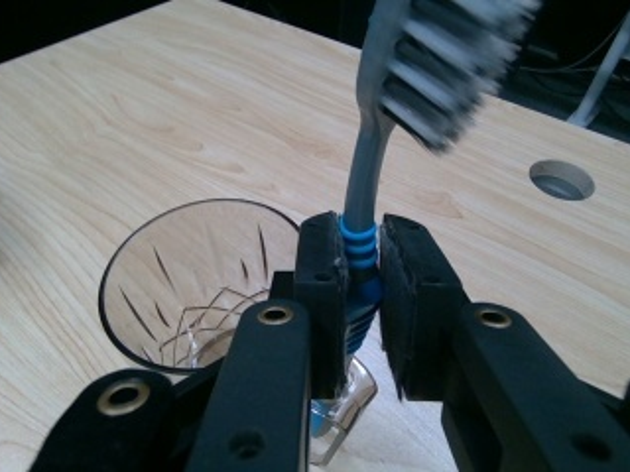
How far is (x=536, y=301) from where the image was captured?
0.861 feet

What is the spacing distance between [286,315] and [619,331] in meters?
0.26

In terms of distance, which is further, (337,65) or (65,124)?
(337,65)

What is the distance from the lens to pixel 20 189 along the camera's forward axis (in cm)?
33.8

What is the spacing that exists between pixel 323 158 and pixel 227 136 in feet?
0.30

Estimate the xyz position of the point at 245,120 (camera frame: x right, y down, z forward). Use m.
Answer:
(-0.064, -0.106, 0.396)

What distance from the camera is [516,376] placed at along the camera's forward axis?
57mm

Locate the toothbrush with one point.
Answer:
(365, 164)

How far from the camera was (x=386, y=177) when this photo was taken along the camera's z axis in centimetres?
34.1

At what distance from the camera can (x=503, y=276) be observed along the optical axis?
27.6 cm

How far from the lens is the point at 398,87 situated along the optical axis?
0.08 m

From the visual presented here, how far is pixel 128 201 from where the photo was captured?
0.33 metres

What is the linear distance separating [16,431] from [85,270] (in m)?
0.10

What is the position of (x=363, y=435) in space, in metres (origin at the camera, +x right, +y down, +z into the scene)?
(0.024, 0.099, 0.212)

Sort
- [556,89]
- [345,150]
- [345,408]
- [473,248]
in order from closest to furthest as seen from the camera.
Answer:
[345,408] < [473,248] < [345,150] < [556,89]

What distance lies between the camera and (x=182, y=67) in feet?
1.52

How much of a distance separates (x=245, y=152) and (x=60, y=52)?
0.30 m

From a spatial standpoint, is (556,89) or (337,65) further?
(556,89)

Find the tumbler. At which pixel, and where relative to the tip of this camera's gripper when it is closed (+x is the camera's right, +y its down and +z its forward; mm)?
[188, 286], offset (-72, 18, 95)
